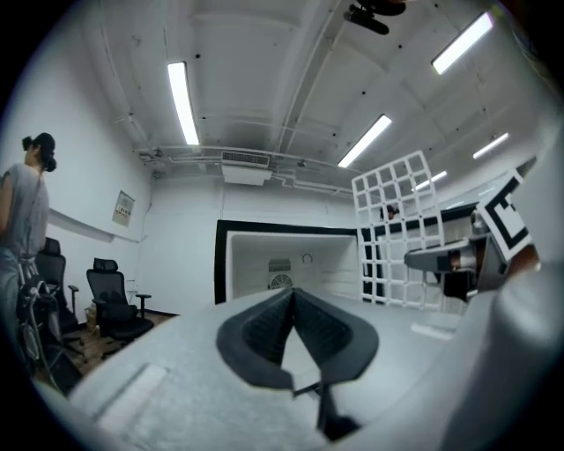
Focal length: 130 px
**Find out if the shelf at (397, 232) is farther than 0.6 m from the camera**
no

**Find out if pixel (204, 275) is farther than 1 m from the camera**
yes

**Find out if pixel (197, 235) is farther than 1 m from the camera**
yes

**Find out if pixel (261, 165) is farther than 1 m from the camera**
yes

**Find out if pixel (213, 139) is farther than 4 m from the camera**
no

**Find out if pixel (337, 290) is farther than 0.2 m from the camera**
yes

